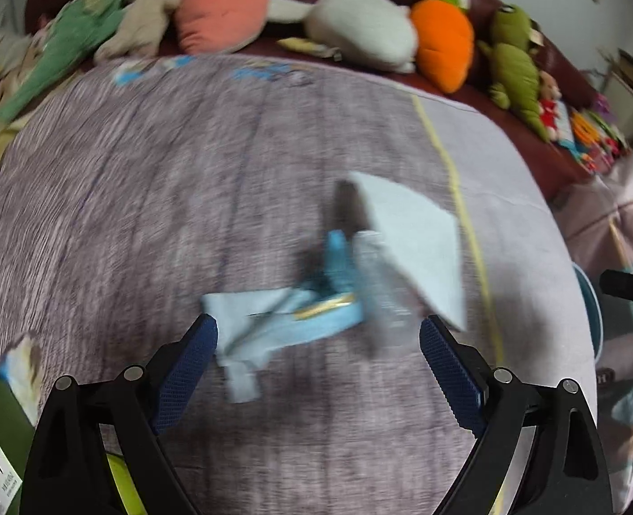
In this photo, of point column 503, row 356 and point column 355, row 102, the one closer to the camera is point column 503, row 356.
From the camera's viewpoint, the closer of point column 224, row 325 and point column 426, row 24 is point column 224, row 325.
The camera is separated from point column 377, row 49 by 42.2 centimetres.
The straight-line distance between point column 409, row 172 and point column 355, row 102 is 14.4 centimetres.
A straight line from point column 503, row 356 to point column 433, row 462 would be 12.2 centimetres long.
